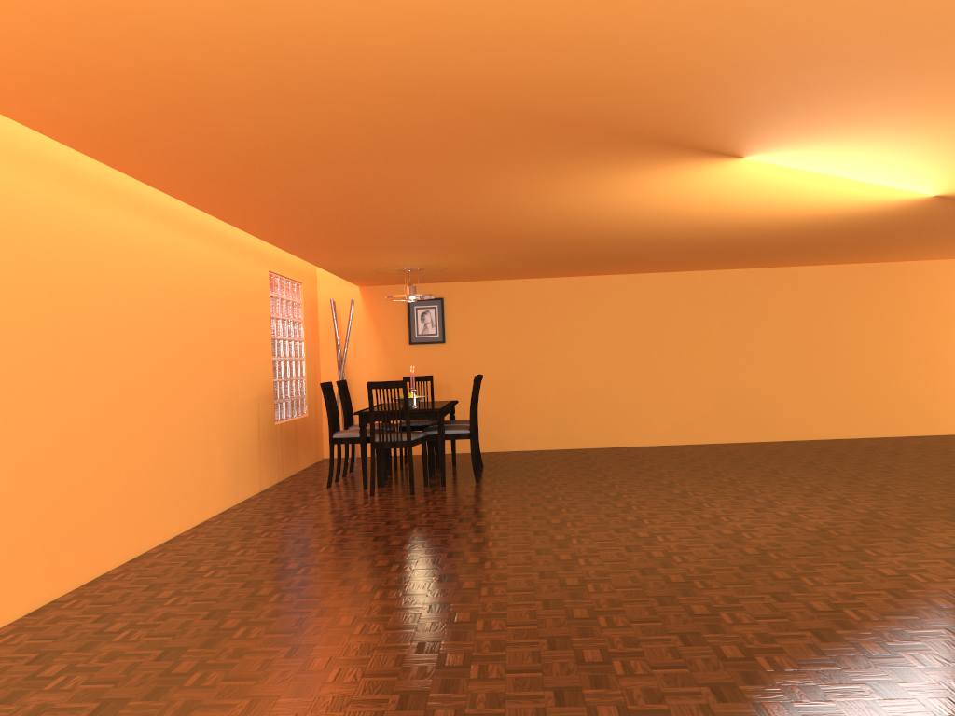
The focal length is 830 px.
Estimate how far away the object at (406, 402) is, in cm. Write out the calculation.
Edge pixels: (387, 401), (432, 403)
True span ≈ 36.3 cm
Apparent span = √((432 - 387)² + (403 - 401)²) = 45 px
Distance = focal length · true span / apparent span = 830 · 36.3 / 45 = 669.5 cm
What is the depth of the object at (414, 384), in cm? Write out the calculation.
Edge pixels: (413, 365), (415, 407)
True span ≈ 32.1 cm
Apparent span = √((415 - 413)² + (407 - 365)²) = 42 px
Distance = focal length · true span / apparent span = 830 · 32.1 / 42 = 634.4 cm
